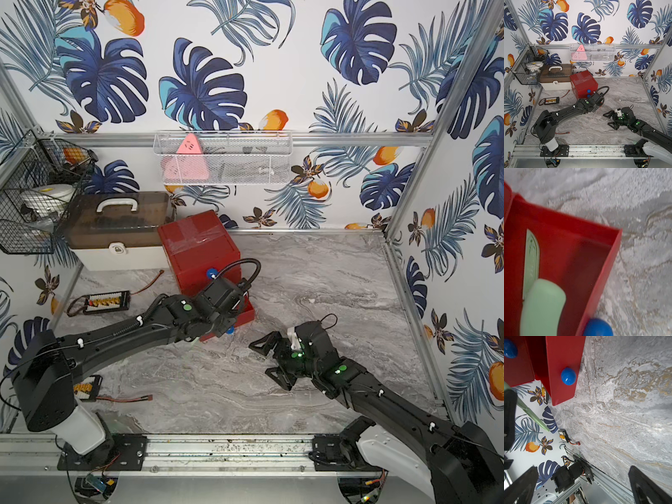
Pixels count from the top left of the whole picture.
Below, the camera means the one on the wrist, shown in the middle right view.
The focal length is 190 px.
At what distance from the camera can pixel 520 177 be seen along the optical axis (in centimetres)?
27.6

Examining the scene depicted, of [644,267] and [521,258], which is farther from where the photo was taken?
[521,258]

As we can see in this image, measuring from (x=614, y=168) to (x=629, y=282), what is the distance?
0.13 metres

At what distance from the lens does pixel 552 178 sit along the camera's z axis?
0.871 feet

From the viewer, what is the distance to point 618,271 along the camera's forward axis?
0.749ft

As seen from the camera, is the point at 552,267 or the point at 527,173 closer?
the point at 552,267

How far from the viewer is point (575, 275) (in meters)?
0.23

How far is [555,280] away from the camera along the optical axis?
0.23m

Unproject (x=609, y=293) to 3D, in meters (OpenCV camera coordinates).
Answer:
(0.022, 0.045, 0.225)

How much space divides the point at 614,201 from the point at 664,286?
104 mm

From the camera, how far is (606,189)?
249 mm

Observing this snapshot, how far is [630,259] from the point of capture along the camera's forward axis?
0.23 m

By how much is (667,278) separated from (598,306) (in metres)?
0.07

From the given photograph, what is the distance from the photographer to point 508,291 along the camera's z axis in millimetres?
241

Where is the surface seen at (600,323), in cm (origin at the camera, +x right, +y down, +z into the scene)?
(1.1, 6.4, 18.3)

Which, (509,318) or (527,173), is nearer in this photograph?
(509,318)
